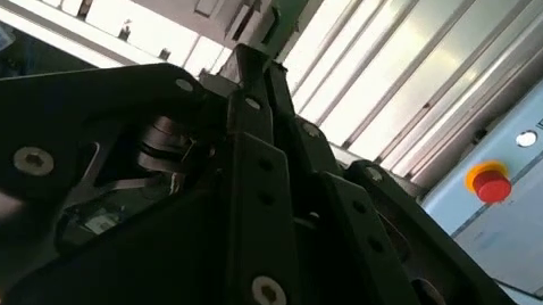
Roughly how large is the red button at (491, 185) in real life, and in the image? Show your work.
Actual size: about 2.9 cm
Edge pixels: (491, 171), (491, 203)
Size in pixels = 203 - 171 = 32 px
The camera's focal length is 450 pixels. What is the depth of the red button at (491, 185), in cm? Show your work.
Depth = focal length * actual size / size in pixels = 450 * 2.9 / 32 = 40.8 cm
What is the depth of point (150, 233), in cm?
7.3
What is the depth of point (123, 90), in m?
0.099
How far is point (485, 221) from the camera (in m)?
0.443
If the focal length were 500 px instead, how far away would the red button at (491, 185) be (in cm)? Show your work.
Depth = focal length * actual size / size in pixels = 500 * 2.9 / 32 = 45.3 cm
